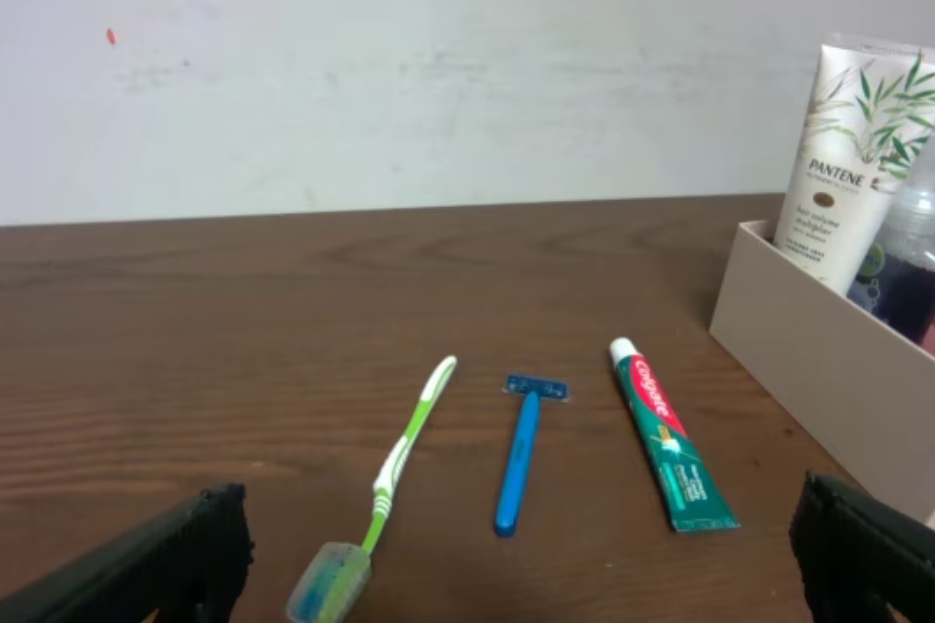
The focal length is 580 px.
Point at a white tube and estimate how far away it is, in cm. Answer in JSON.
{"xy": [884, 85], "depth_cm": 29.3}
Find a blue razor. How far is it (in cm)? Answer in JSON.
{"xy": [524, 385], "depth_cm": 36.6}
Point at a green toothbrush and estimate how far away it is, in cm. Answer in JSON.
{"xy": [339, 570], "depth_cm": 25.0}
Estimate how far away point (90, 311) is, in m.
0.431
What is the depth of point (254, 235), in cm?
54.5
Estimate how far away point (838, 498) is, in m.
0.079
